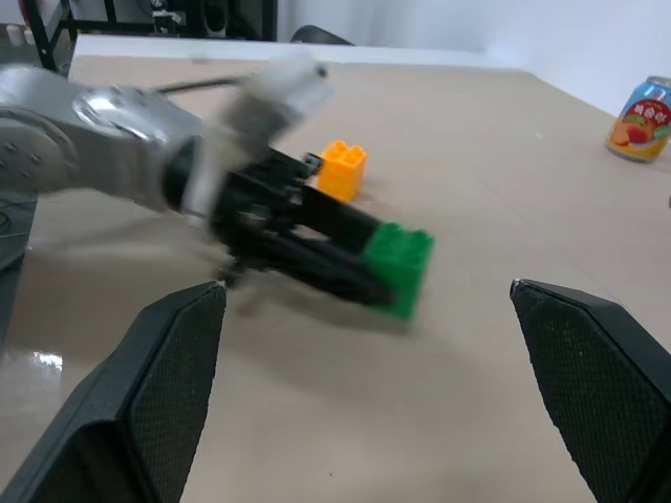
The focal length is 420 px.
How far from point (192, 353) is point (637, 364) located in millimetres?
75

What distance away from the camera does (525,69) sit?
0.815 metres

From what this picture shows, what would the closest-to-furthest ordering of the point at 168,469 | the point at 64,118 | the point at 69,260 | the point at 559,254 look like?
1. the point at 168,469
2. the point at 64,118
3. the point at 69,260
4. the point at 559,254

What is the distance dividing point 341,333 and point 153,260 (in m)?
0.129

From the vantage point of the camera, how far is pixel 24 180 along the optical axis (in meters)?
0.217

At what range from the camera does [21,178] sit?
0.707ft

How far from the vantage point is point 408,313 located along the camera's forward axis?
0.248m

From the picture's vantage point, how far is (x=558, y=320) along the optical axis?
8.4cm

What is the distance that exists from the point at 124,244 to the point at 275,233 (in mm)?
119

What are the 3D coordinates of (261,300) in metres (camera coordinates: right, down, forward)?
(-0.041, 0.030, 0.246)

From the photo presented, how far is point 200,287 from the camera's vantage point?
9.3cm

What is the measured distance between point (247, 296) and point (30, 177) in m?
0.130

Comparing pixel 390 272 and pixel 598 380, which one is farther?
pixel 390 272

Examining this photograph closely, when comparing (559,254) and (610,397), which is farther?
(559,254)

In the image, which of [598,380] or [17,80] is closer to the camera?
[598,380]

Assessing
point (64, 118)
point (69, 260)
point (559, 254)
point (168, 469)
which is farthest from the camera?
point (559, 254)

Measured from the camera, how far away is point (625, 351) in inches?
2.62

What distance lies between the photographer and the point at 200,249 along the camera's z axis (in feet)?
0.903

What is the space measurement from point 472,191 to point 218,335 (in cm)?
34.8

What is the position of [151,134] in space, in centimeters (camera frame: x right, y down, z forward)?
(-9.3, -6.0, 21.6)

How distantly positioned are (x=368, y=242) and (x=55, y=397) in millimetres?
176

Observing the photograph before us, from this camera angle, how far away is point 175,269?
259mm

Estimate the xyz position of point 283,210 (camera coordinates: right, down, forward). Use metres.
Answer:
(-0.025, -0.020, 0.217)
